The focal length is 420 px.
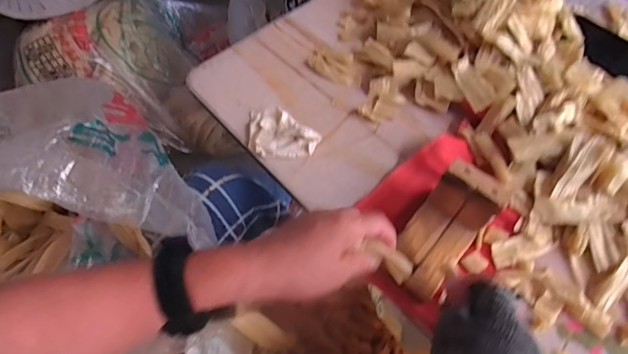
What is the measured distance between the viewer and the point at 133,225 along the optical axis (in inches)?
17.15

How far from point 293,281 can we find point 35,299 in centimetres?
17.3

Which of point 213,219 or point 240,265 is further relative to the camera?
point 213,219

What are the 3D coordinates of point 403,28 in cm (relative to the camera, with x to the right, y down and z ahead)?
(11.7, -19.4, 54.3)

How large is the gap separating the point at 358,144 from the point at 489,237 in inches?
6.80

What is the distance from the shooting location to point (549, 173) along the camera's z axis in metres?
0.441

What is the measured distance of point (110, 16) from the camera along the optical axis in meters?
0.899

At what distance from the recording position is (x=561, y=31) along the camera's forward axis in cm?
54.6

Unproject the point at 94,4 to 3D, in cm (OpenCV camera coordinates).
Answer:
(-47.7, -37.4, 90.5)

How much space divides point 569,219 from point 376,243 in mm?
210

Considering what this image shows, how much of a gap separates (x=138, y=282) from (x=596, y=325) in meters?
0.401

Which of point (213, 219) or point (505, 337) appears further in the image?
point (213, 219)

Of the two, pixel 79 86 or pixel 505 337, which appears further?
pixel 79 86

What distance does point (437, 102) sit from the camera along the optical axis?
50.2 centimetres

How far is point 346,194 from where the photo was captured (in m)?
0.455

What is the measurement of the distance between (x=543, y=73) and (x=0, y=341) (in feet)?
1.853

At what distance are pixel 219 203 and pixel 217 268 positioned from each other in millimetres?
190

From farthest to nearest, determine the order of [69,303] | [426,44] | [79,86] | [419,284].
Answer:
1. [79,86]
2. [426,44]
3. [419,284]
4. [69,303]

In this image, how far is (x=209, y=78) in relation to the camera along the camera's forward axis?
535 millimetres

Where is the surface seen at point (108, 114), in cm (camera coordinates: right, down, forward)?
(-26.0, -7.9, 52.5)

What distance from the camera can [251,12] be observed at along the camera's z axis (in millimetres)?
906

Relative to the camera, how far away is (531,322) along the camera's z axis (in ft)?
1.283

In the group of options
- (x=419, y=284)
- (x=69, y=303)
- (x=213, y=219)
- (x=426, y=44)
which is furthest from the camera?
(x=426, y=44)
